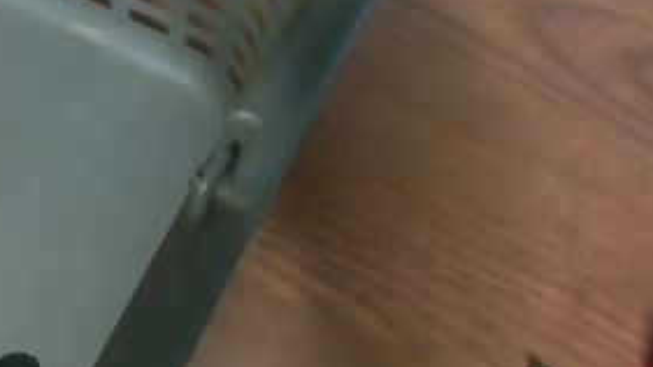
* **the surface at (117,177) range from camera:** 44.8 cm
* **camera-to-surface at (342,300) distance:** 44.8 cm
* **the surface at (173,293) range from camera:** 16.9 cm
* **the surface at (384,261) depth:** 45.9 cm
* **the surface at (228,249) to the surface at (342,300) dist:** 28.2 cm
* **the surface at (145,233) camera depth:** 44.1 cm
